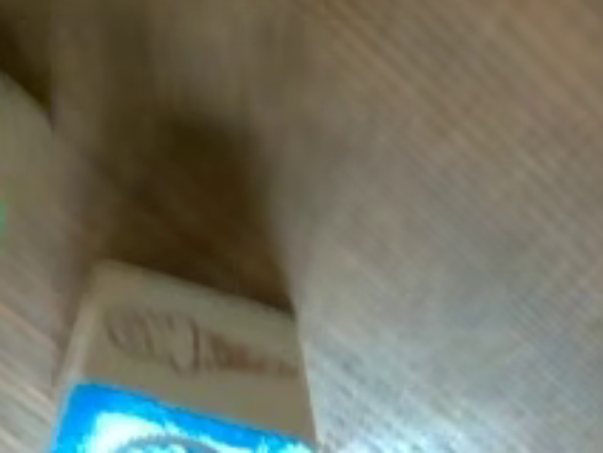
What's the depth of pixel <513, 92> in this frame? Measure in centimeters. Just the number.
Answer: 12.6
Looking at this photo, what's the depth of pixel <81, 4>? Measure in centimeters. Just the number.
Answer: 11.5
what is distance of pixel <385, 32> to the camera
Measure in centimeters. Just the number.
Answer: 12.1
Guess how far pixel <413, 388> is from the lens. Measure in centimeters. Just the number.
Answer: 14.2
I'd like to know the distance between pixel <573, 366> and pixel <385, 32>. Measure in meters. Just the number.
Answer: 0.058
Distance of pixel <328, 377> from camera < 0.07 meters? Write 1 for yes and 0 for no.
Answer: 0
